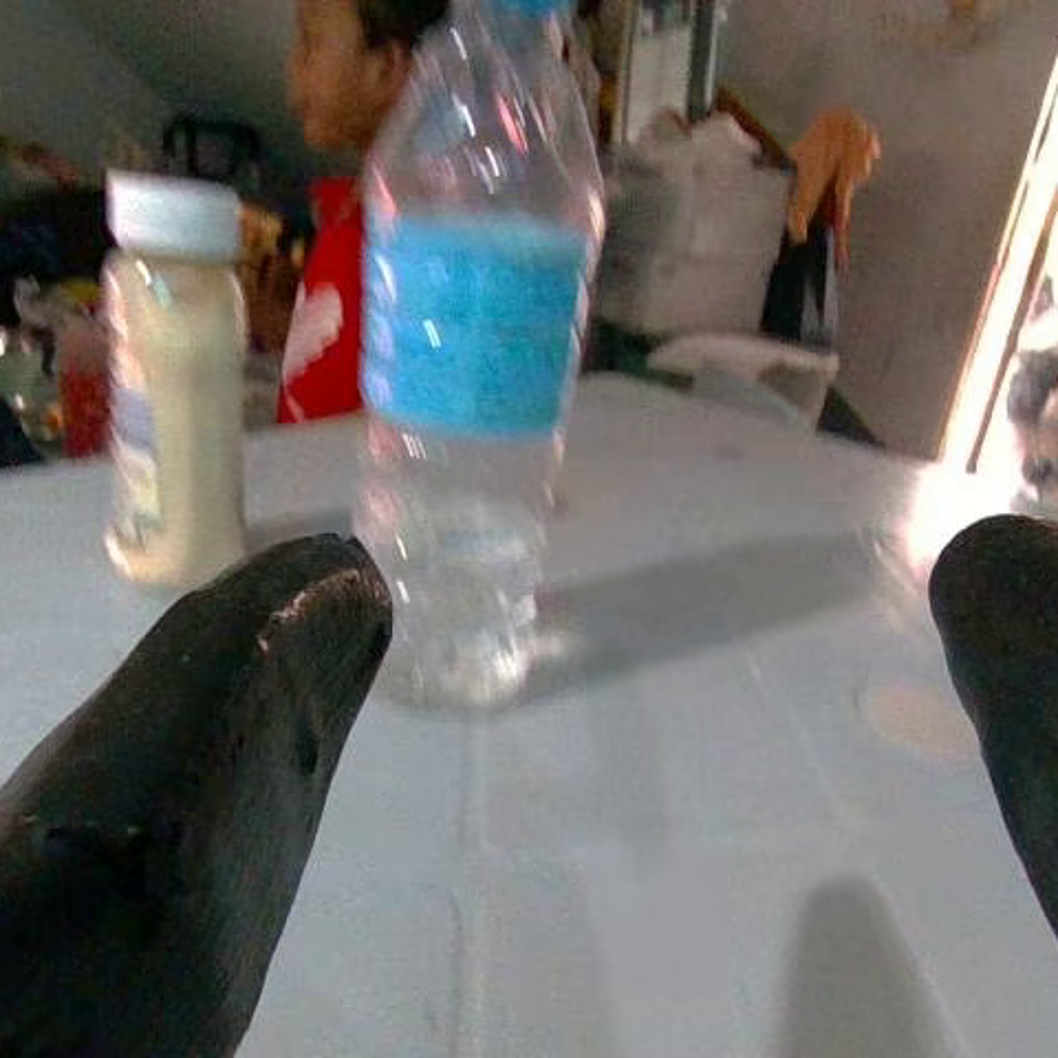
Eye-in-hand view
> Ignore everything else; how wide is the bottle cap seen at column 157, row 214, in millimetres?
22 millimetres.
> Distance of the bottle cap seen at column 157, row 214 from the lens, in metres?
0.273 metres.
